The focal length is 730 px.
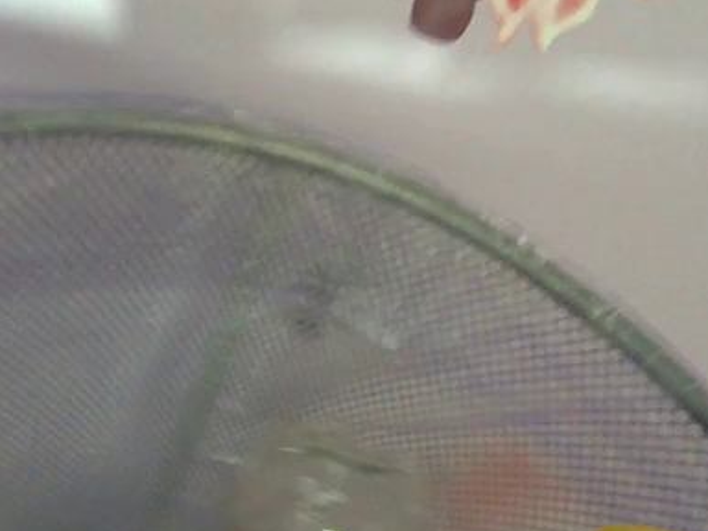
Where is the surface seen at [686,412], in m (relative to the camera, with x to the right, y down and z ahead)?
(0.091, 0.040, 0.209)

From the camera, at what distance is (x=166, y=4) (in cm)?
18.0

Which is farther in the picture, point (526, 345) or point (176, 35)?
point (526, 345)

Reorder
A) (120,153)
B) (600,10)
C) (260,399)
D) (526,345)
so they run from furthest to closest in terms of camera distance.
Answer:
(260,399) > (526,345) > (600,10) > (120,153)

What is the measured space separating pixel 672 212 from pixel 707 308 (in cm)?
6.1

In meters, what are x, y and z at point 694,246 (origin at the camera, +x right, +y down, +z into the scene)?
(0.122, -0.007, 0.279)

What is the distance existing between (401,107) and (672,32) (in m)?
0.08

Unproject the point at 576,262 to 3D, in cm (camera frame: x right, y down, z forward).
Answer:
(7.9, -0.1, 27.3)

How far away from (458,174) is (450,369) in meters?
0.06

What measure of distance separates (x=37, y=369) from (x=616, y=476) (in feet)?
0.58

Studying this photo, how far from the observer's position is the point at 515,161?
0.775 ft

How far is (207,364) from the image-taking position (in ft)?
0.79

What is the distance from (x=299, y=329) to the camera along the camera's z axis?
0.806 ft

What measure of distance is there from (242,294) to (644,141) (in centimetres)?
13.6

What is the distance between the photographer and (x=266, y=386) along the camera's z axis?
0.840 ft

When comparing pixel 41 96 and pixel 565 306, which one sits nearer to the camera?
pixel 41 96

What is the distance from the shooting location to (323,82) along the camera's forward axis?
0.20m

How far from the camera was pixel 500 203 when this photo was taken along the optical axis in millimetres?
247

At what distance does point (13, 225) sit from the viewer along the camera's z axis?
6.63 inches

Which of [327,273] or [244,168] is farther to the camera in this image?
[327,273]

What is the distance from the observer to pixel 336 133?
216 mm

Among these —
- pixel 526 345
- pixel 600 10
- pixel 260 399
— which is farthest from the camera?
pixel 260 399

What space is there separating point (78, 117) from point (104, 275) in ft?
0.14
